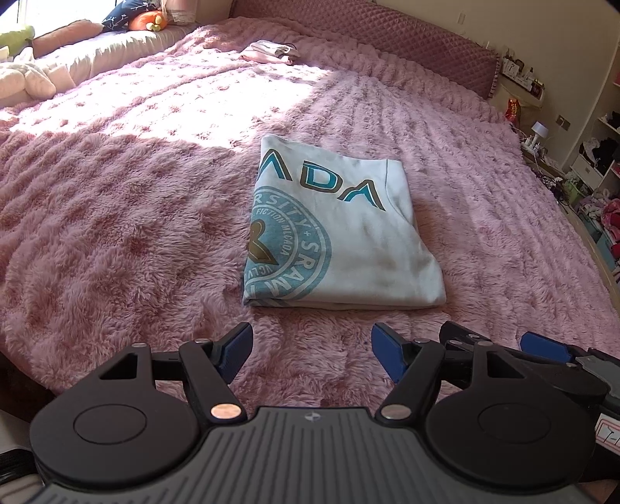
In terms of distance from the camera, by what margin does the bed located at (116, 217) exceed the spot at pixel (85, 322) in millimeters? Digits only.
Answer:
99
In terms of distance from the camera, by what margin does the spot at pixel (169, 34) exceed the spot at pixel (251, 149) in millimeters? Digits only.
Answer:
563
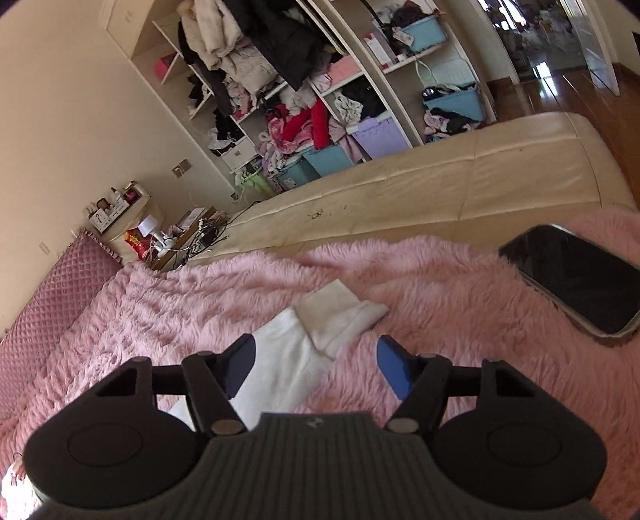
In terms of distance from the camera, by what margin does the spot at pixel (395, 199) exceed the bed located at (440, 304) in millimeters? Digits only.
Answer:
292
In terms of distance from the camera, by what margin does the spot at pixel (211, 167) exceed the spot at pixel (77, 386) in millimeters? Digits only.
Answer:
1607
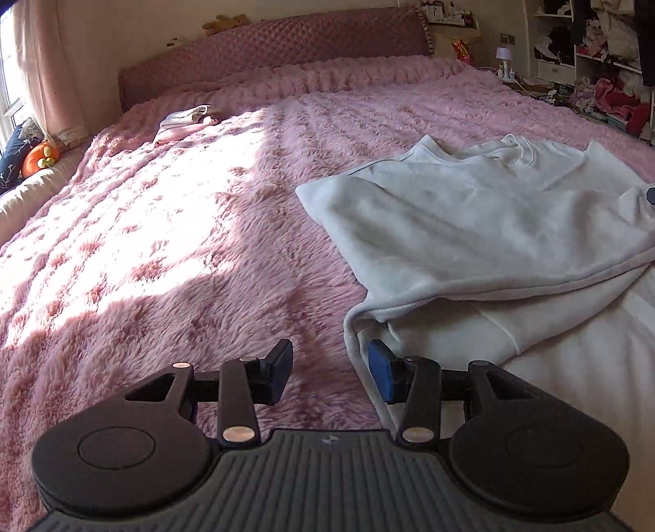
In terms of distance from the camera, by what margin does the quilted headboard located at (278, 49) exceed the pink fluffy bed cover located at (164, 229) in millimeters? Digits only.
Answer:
1113
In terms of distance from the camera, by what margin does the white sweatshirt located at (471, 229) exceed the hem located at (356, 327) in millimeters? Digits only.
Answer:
64
